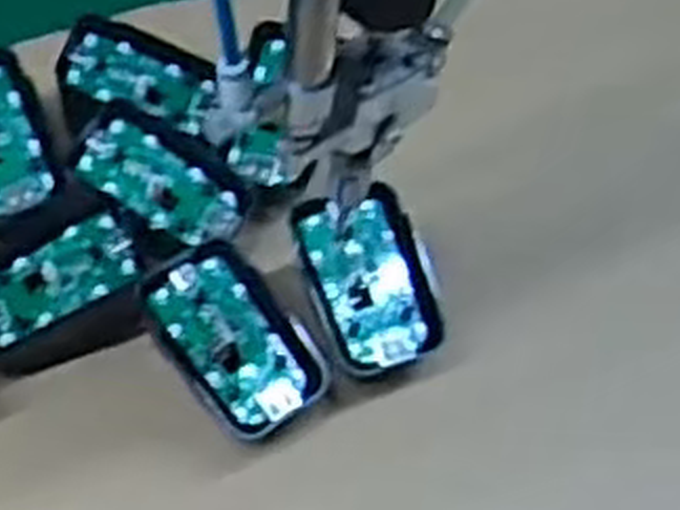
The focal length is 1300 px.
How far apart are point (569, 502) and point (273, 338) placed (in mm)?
123

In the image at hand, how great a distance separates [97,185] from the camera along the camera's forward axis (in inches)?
19.32

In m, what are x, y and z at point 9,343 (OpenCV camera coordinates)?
(-0.120, 0.032, 0.464)

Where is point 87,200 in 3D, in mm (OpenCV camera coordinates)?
(-96, -21, 490)

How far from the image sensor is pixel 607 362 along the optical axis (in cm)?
50.5

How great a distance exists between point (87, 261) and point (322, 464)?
11.4cm

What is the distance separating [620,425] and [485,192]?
0.361 feet

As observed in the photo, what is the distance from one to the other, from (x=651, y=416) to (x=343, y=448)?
0.392 feet

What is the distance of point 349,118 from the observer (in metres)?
0.375

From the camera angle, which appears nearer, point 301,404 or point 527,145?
point 301,404

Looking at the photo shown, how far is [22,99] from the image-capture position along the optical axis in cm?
51.5

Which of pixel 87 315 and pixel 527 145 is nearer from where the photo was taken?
pixel 87 315

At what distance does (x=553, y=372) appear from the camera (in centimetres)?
49.6

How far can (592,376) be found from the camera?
1.642ft

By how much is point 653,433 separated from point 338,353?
124 millimetres

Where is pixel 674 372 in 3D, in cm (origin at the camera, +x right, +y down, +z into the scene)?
(12.8, 4.5, 50.4)

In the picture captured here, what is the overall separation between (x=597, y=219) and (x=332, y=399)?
13.8cm

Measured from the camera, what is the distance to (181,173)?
0.506 meters

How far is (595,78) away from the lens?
0.570 m

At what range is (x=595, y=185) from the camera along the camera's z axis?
0.539 metres
